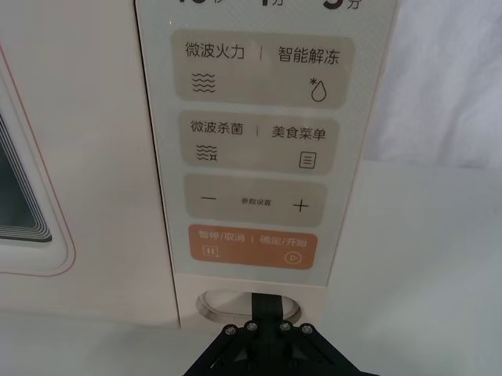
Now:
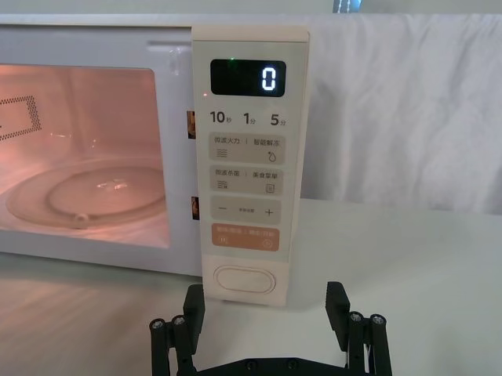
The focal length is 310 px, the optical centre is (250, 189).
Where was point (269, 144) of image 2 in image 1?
[315, 60]
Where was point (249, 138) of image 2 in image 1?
[268, 45]
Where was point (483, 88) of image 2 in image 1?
out of view
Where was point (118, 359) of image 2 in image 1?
out of view
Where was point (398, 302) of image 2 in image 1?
[470, 316]
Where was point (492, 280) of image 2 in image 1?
out of view
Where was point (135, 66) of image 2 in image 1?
out of view
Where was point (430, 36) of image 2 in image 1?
out of view
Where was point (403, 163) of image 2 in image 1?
[435, 110]
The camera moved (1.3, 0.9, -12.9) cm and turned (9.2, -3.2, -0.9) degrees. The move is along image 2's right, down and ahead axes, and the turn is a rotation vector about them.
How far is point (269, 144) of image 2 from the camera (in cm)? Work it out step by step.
In image 1: (315, 60)
Lens distortion: small
Without the rotation = (315, 60) rotated by (-9.2, 3.2, 0.9) degrees = (331, 115)
Parallax in x = 331 − 269 = 62 px
Pixels from centre = 331 − 250 = 81 px
Depth = (focal length × move right − pixels from centre × move ahead) ÷ parallax = (310 × 1.3 − 81 × (-12.9)) ÷ 62 = (403 − (-1044.9)) ÷ 62 = 1447.9 ÷ 62 = 23.4 cm
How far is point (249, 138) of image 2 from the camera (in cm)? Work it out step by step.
In image 1: (268, 45)
Lens distortion: small
Without the rotation = (268, 45) rotated by (-9.2, 3.2, 0.9) degrees = (286, 102)
Parallax in x = 286 − 249 = 37 px
Pixels from centre = 286 − 250 = 36 px
Depth = (focal length × move right − pixels from centre × move ahead) ÷ parallax = (310 × 1.3 − 36 × (-12.9)) ÷ 37 = (403 − (-464.4)) ÷ 37 = 867.4 ÷ 37 = 23.4 cm
